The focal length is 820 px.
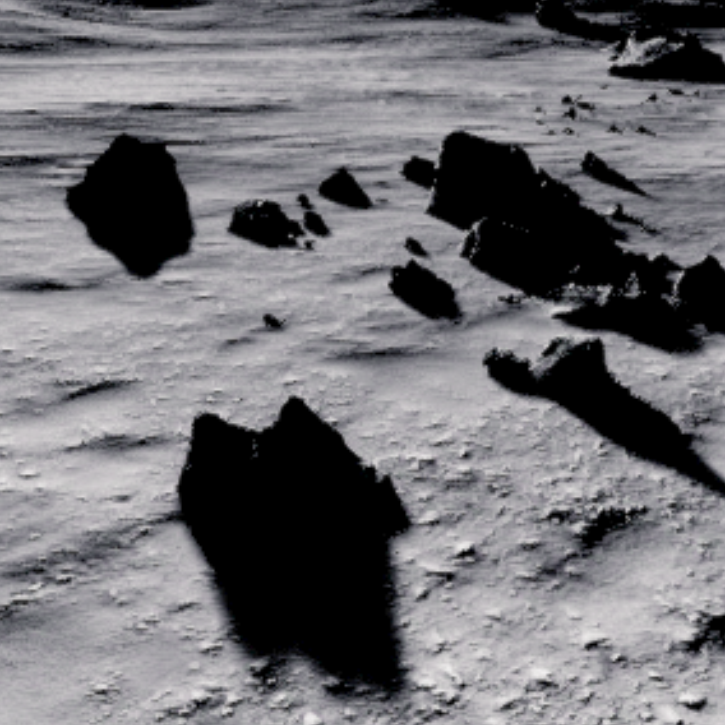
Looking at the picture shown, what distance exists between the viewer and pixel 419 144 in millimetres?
19744

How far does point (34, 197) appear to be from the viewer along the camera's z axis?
14.3 metres

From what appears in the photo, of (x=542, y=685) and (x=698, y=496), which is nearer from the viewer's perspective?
(x=542, y=685)

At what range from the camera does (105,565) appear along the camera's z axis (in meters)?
4.59

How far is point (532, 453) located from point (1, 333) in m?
5.16

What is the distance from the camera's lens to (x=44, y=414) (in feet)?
21.1

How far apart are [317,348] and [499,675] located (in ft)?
14.1

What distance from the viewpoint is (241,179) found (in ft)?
52.1

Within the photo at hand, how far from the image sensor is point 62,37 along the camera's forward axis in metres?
58.3

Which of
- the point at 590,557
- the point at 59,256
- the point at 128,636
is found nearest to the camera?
the point at 128,636

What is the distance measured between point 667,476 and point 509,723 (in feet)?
7.95

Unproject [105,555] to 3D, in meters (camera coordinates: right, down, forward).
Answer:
(-1.30, 0.99, 4.68)

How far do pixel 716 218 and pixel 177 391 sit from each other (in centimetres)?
960

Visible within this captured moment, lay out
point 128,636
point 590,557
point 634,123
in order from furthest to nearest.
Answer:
point 634,123 > point 590,557 > point 128,636

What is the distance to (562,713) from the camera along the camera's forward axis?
11.4 feet

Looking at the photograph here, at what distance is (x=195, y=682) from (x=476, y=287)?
636 cm

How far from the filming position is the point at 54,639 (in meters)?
4.05

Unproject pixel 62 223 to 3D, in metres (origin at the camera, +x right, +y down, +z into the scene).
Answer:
(-4.22, -2.08, 12.53)

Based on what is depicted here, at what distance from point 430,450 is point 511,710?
238 centimetres

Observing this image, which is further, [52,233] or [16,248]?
[52,233]

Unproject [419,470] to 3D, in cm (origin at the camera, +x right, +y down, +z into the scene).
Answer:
(41, 70, 546)

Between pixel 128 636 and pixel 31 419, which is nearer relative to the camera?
pixel 128 636

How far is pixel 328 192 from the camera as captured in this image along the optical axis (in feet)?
47.8
